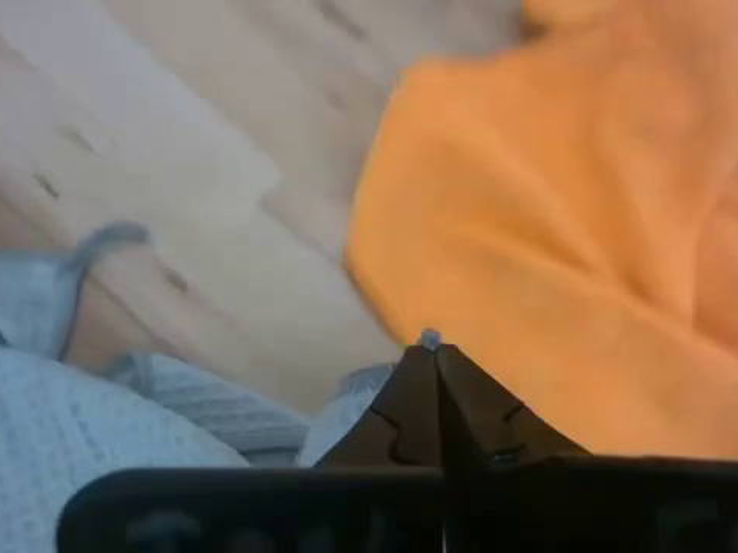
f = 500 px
Please tell me whether the spot at x=111, y=174 or the spot at x=46, y=387 is farther from the camera.

the spot at x=111, y=174

Where along the depth axis is the spot at x=2, y=88, counting from the camera?

~0.242 m

please estimate depth for the spot at x=631, y=246

~0.234 m

